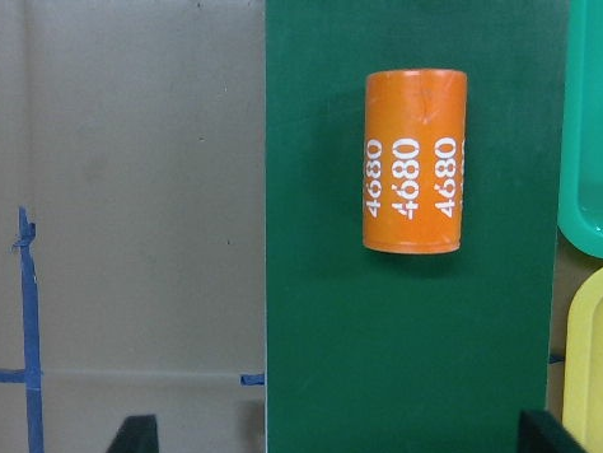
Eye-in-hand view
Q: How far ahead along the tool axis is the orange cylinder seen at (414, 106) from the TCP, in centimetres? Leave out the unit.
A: 12.0
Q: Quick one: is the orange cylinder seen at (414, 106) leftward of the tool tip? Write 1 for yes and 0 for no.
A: 0
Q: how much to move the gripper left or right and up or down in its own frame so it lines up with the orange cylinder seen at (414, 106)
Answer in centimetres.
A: right by 4.3, then up by 9.4
